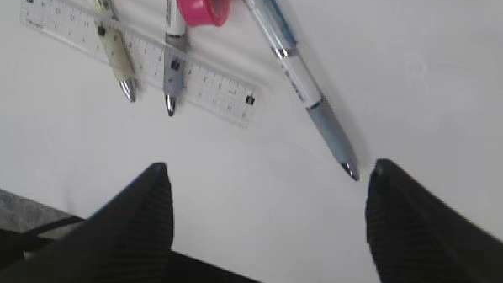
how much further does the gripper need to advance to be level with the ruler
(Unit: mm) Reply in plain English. That'd be 126 mm.
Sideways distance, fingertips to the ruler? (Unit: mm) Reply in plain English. About 30 mm left.
